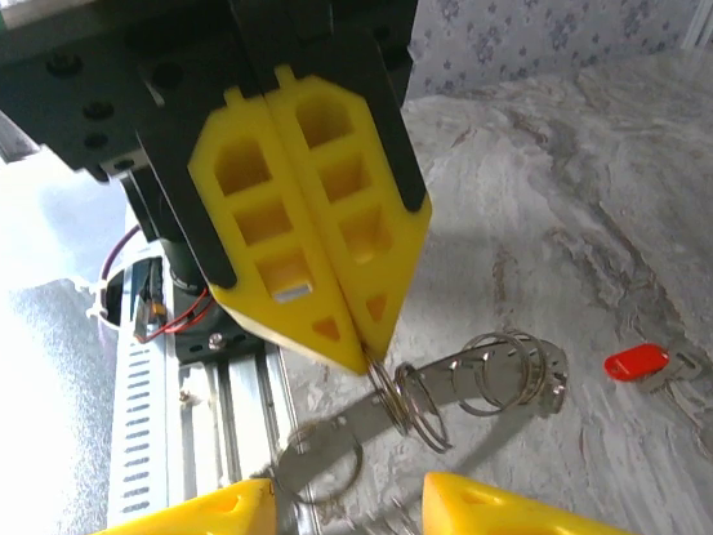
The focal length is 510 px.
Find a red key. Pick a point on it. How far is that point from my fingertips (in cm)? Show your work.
Where the fingertips would meet: pixel (349, 500), depth ≈ 9.3 cm
Red key: pixel (632, 364), depth ≈ 36.1 cm
Forward = object depth − fingertip depth = 36.1 − 9.3 = 26.8 cm
Right of the fingertips ≈ 20.7 cm
Down from the fingertips ≈ 0.4 cm
Straight-line distance = √(forward² + right² + down²) = √(26.8² + 20.7² + 0.4²) = 33.9 cm
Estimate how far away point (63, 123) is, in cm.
11.1
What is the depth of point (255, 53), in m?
0.099
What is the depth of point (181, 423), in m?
0.366
